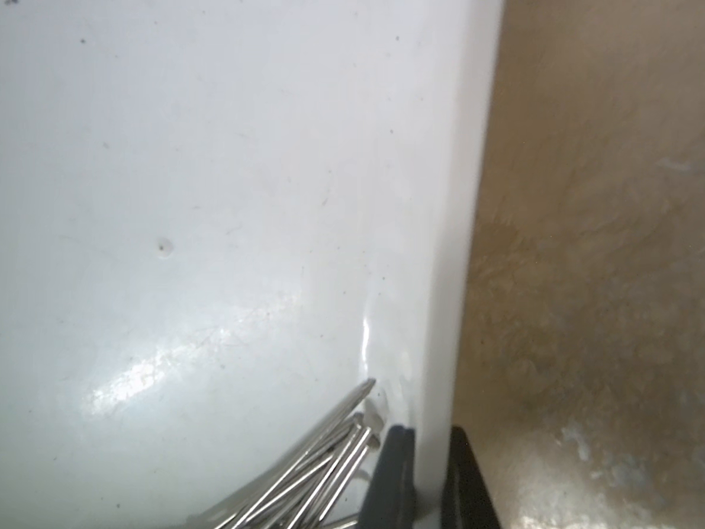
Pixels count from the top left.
the point at <592, 397> vs the storage box located at <171, 118> farther ... storage box located at <171, 118>
front-most of the point at <522, 388>, the point at <168, 368> ... point at <522, 388>
distance to the point at <235, 163> minus distance to the point at <606, 13> (cm) ... 4
